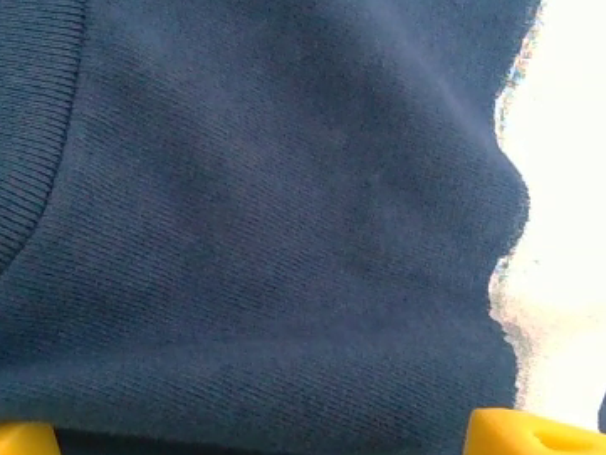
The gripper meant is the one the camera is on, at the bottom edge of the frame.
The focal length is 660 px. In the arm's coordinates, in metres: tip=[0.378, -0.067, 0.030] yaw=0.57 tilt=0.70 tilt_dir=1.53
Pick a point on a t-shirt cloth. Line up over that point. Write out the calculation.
T-shirt cloth: at (168, 193)
Where the gripper would land: (256, 446)
Gap right in the picture ≈ -0.013 m
Gap up in the picture ≈ 0.035 m
Picture right, in the arm's axes = (cos(yaw), sin(yaw)) = (cos(0.57), sin(0.57)) = (0.842, 0.540)
Picture up, in the arm's axes = (-sin(yaw), cos(yaw)) = (-0.540, 0.842)
Move = gap right × picture right + gap up × picture up = -0.013 × (0.842, 0.540) + 0.035 × (-0.540, 0.842) = (-0.030, 0.022) m
New position = tip + move = (0.378, -0.067) + (-0.030, 0.022) = (0.348, -0.045) m
Distance to move = √((-0.030)² + 0.022²) = 0.037 m
Lined up before the move (within 0.02 m)? 0.037 ≥ 0.02, so no
